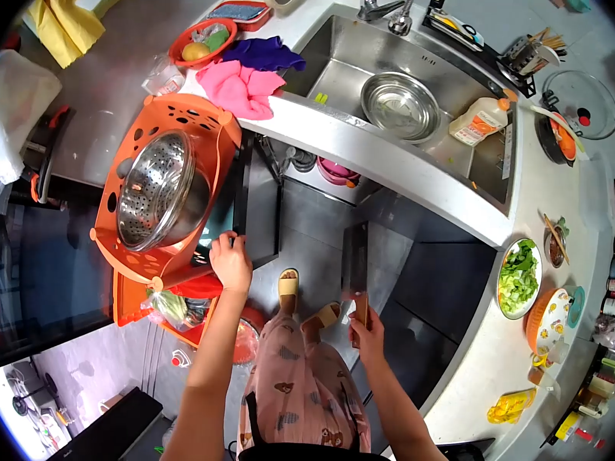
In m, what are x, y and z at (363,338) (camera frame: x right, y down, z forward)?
(0.114, 0.219, 0.437)

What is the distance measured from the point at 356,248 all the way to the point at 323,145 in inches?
9.84

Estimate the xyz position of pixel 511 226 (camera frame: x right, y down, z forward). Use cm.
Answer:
(53.4, -1.2, 45.0)

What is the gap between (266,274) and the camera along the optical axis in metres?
1.247

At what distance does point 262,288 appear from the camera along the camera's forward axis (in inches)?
48.78

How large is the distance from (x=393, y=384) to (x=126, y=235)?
27.18 inches

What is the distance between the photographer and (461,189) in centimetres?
45.3

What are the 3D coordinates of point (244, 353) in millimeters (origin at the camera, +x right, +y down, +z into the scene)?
(-303, 586, 989)

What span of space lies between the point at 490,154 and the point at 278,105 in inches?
27.62

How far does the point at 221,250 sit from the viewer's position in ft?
1.467

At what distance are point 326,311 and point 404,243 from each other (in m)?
0.568

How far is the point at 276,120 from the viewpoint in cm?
46.3

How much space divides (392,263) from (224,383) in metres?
1.078

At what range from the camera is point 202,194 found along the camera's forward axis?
50.0 cm

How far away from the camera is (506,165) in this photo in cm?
47.7

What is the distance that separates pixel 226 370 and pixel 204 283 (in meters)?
0.351

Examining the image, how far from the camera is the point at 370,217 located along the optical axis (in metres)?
1.260

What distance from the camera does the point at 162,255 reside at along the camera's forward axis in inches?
22.45
